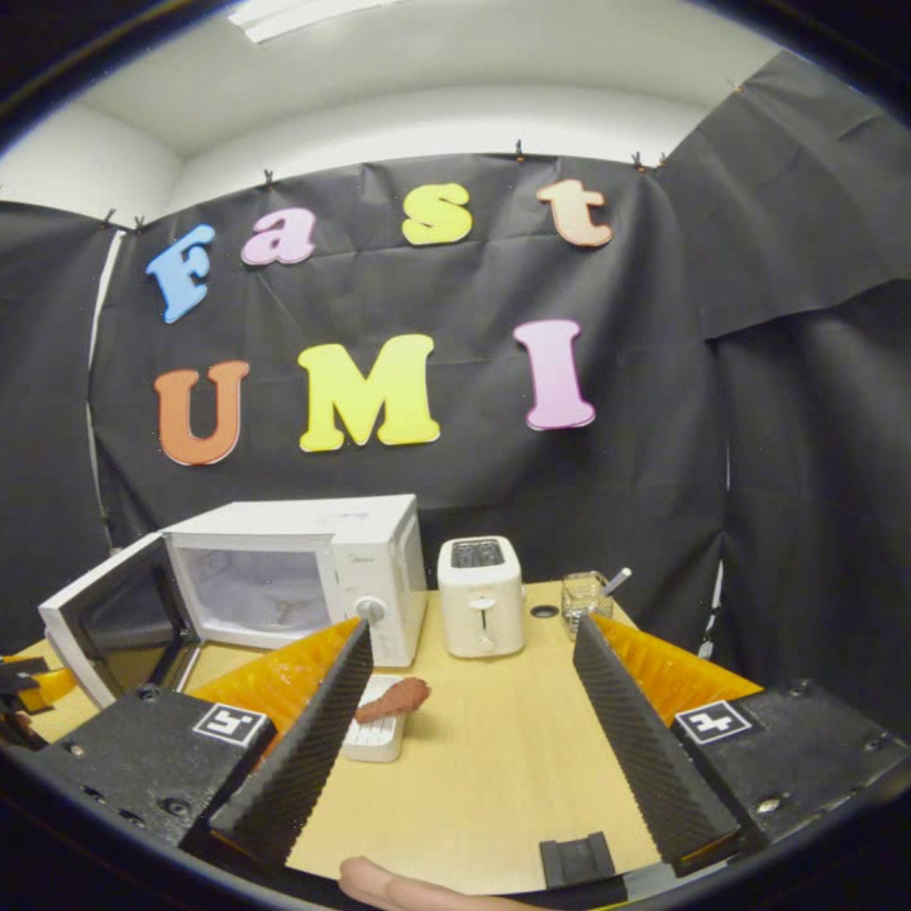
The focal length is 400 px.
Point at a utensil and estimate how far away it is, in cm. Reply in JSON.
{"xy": [582, 597], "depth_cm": 63.2}
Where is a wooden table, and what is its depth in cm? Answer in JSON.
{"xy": [480, 772], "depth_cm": 32.3}
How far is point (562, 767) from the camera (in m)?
0.32
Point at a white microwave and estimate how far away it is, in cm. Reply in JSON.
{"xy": [353, 557], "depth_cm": 52.6}
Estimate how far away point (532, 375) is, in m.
0.96
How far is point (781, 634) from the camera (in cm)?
63.0
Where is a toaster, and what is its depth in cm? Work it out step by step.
Location: (480, 595)
Edges: (440, 602), (524, 593)
Span in the image = sqrt((524 - 440)^2 + (602 - 593)^2) = 84 px
Actual span: about 13.0 cm
Distance from the camera = focal length * actual span / span in the image = 400 * 13.0 / 84 = 61.9 cm
